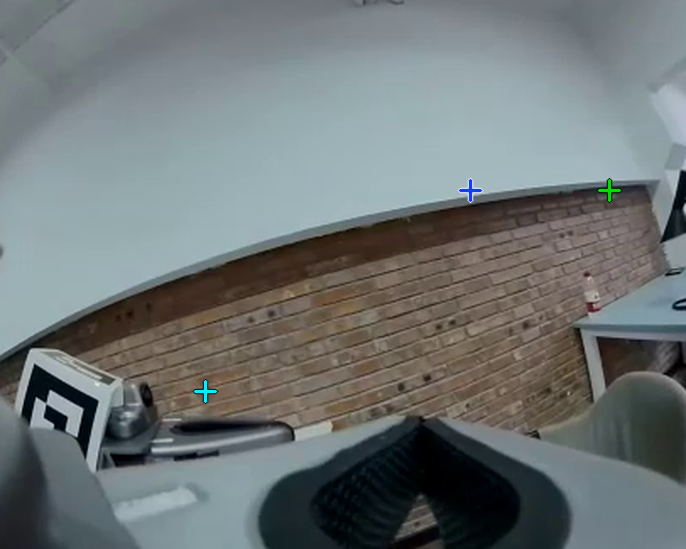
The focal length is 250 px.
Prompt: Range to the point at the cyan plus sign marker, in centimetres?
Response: 94.1 cm.

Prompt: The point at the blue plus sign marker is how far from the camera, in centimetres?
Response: 87.8 cm.

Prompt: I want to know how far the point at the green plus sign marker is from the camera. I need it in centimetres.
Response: 98.9 cm.

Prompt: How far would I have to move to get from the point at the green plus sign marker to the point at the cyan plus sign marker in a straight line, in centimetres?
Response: 235.8 cm.

